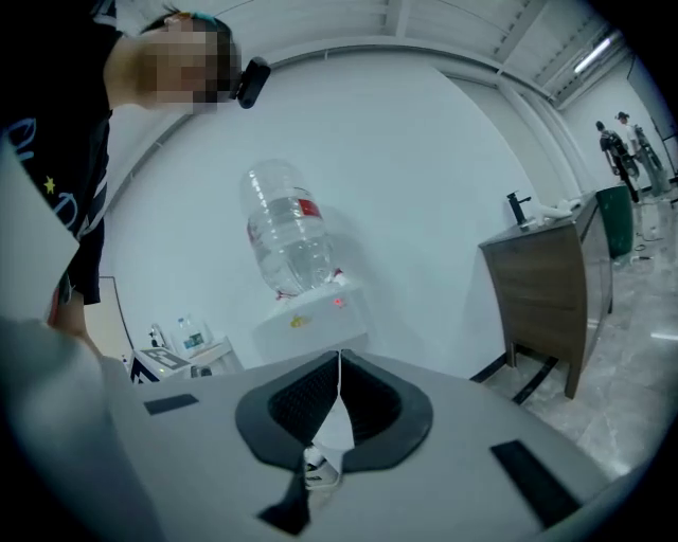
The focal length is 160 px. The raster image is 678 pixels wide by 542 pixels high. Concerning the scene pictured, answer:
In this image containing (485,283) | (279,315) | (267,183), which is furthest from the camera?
(485,283)

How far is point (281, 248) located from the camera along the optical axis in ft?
1.34

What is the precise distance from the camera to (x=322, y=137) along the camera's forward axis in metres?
0.71

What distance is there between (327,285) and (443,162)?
893mm

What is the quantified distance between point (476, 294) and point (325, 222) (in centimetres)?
81.3

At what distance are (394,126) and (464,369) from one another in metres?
1.39

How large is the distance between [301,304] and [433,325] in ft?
2.07

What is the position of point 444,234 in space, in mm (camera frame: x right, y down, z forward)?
(491, -168, 669)

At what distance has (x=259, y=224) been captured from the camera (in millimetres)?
416

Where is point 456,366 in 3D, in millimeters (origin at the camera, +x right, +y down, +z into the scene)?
(592, 496, 639)

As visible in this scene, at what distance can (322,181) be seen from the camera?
70.8cm

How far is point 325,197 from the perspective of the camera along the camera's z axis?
0.70 m

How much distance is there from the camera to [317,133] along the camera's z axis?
0.72 m

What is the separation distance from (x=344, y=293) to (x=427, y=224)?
584 millimetres

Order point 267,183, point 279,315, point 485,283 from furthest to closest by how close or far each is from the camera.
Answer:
point 485,283 > point 267,183 > point 279,315

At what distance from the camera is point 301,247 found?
416 mm

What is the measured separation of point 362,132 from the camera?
70.7cm

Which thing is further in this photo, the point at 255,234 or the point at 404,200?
the point at 404,200

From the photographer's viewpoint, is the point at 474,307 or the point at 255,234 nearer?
the point at 255,234

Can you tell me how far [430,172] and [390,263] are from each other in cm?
53.4

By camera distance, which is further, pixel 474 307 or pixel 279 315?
pixel 474 307

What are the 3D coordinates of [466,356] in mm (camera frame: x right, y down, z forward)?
(650, 445, 638)

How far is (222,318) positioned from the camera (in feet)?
2.28
